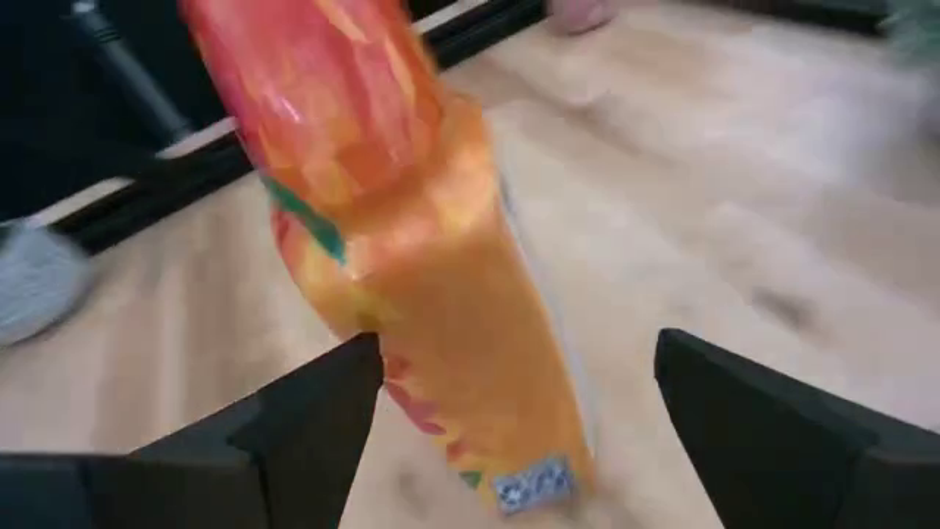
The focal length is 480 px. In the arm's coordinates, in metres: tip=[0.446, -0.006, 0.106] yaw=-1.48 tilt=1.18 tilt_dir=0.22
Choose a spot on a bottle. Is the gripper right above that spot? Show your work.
Bottle: at (426, 265)
Going straight down, the gripper lands at: (587, 513)
Error right in the image: about -0.014 m
Error up in the image: about 0.010 m
Image right, in the arm's axes = (cos(yaw), sin(yaw)) = (cos(-1.48), sin(-1.48)) = (0.091, -0.996)
Image up, in the arm's axes = (-sin(yaw), cos(yaw)) = (0.996, 0.091)
Move = error right * image right + error up * image up = -0.014 * (0.091, -0.996) + 0.010 * (0.996, 0.091) = (0.009, 0.015) m
New position = tip + move = (0.446, -0.006) + (0.009, 0.015) = (0.455, 0.009) m
Length of the move = sqrt(0.009^2 + 0.015^2) = 0.017 m
Lined up (within 0.02 m)? 0.017 < 0.02, so yes
